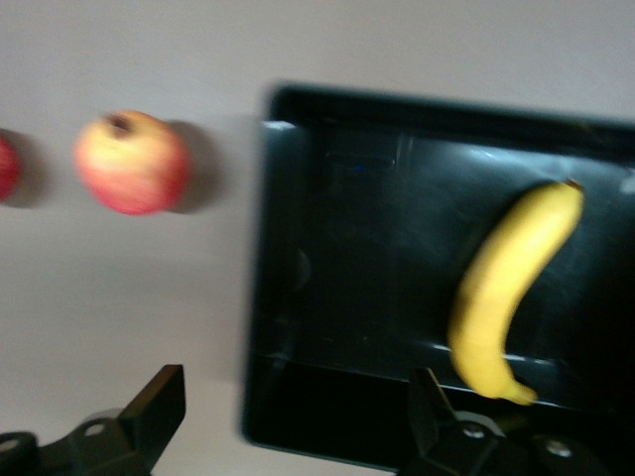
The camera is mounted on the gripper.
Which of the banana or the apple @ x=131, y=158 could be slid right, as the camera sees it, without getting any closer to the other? the banana
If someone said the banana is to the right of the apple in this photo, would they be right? yes
